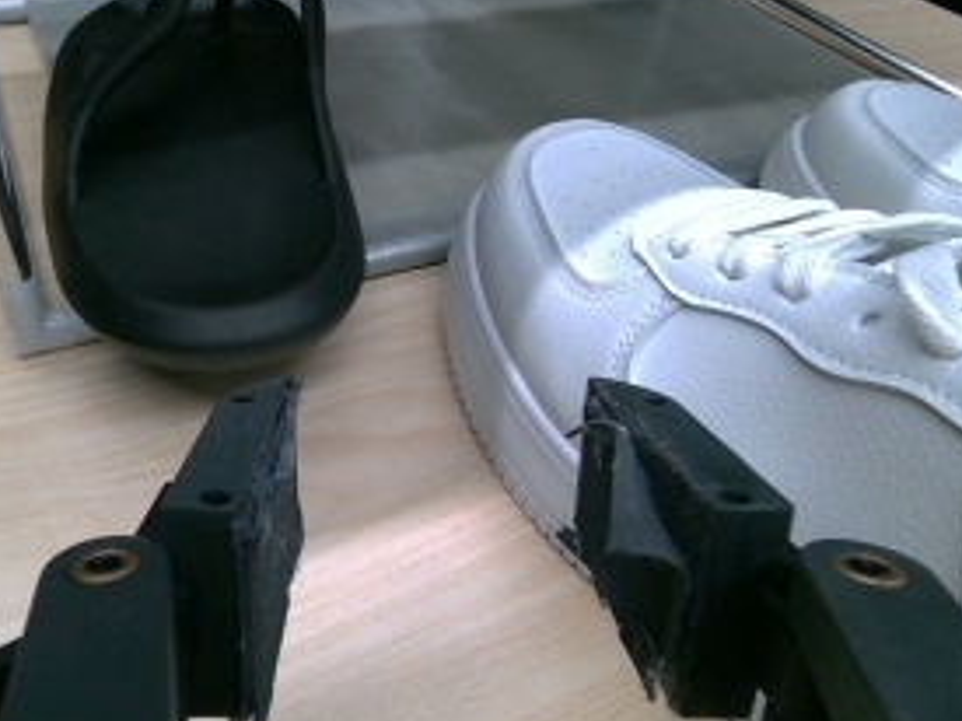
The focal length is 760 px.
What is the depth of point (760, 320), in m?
0.15
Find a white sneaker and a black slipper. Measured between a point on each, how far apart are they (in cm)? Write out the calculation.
White sneaker: pixel (886, 348), depth ≈ 13.2 cm
Black slipper: pixel (201, 211), depth ≈ 23.0 cm
Difference in the image plane ≈ 15.0 cm
Depth difference = 23.0 - 13.2 = 9.8 cm
Distance = √(difference in the image plane² + depth difference²) = √(15.0² + 9.8²) = 17.9 cm
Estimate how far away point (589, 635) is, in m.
0.18
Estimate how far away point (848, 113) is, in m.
0.27
